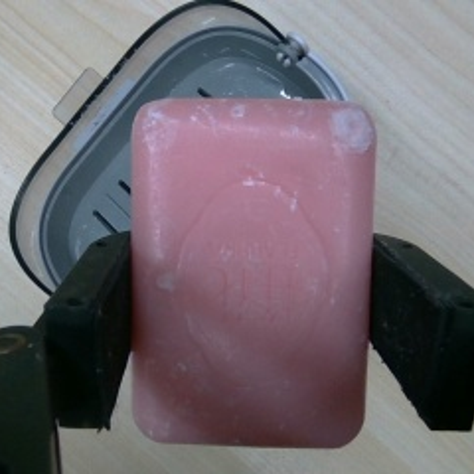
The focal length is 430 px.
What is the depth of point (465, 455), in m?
0.20
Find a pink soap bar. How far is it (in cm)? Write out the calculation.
Pixel: (253, 168)
Endpoints: (253, 99), (253, 445)
Apparent size = 445 - 99 = 346 px
Actual size ≈ 7.1 cm
Depth = focal length · actual size / apparent size = 430 · 7.1 / 346 = 8.8 cm
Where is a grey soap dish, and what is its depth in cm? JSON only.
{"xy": [212, 52], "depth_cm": 17.2}
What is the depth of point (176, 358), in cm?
8.8
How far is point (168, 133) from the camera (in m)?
0.08
